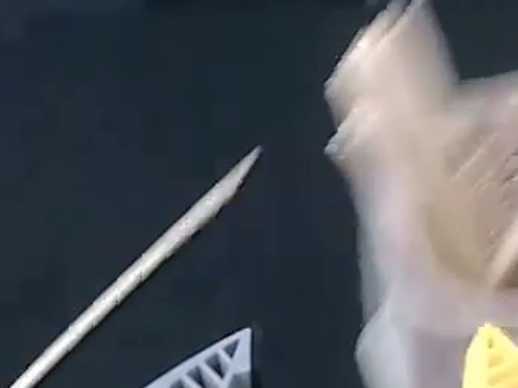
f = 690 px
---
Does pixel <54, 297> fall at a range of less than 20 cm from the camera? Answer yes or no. No
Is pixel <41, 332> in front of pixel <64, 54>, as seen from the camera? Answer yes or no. Yes
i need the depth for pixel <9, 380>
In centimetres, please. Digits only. 32.4
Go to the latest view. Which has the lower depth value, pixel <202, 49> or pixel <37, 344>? pixel <37, 344>
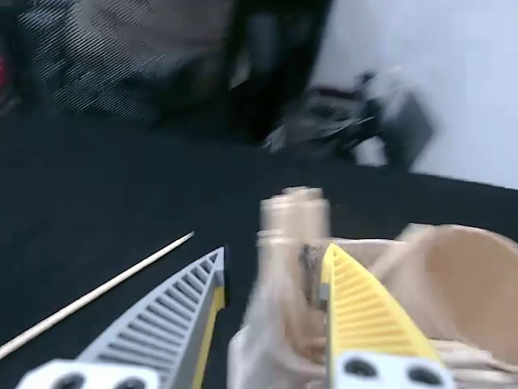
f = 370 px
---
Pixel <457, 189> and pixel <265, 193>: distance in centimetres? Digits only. 26.1
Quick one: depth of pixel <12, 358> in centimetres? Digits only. 28.0
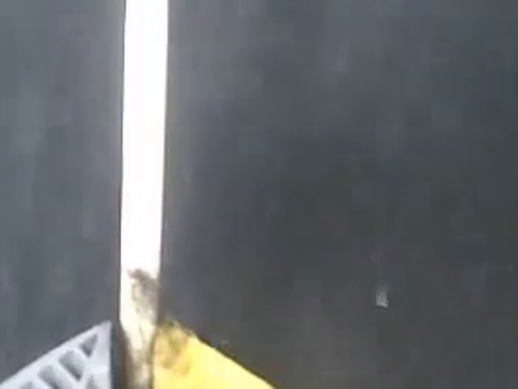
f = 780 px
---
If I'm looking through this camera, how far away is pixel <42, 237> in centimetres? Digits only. 15.4
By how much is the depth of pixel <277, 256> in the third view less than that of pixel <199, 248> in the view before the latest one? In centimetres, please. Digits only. 20.2
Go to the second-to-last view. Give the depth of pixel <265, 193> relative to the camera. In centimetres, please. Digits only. 42.0
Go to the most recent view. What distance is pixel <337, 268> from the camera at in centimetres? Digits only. 16.4
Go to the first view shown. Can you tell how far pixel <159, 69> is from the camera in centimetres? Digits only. 39.7
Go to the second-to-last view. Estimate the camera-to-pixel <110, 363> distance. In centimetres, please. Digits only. 7.6
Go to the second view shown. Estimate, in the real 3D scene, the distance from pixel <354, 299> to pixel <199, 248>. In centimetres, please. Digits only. 27.6
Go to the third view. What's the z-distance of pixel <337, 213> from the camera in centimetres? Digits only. 16.1
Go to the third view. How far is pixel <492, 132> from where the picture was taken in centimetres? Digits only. 16.1
